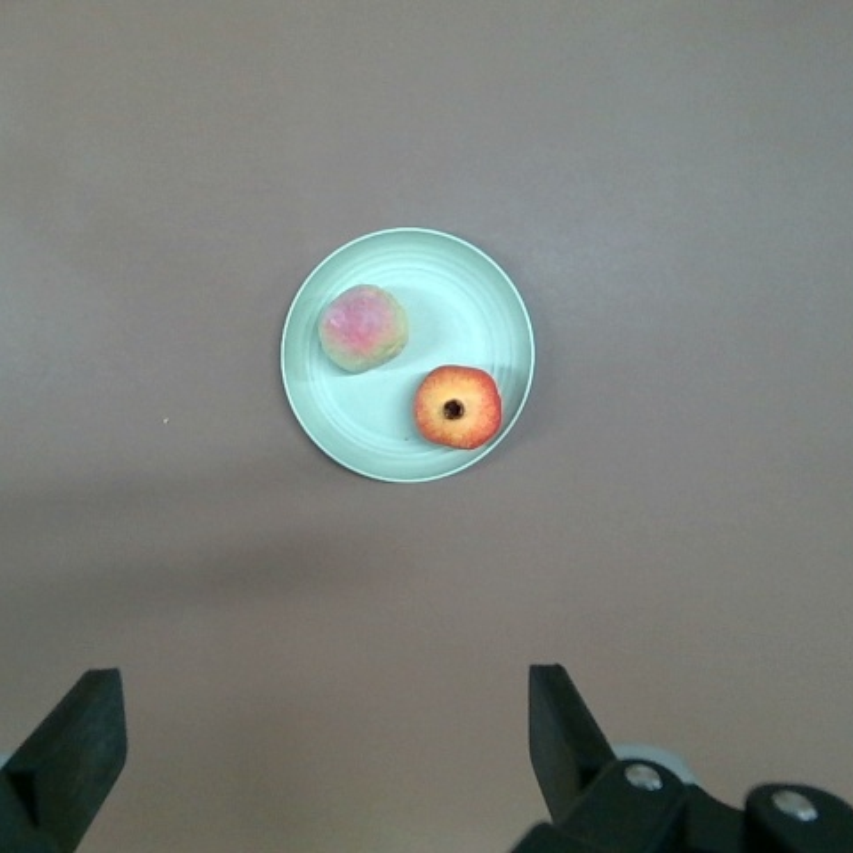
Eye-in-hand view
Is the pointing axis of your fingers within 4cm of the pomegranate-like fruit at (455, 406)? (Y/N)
N

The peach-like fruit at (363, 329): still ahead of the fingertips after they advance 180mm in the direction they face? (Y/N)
Y

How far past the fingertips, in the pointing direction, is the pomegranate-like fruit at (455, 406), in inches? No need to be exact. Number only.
16

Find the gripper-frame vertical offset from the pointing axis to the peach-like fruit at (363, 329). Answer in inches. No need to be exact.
up: 4

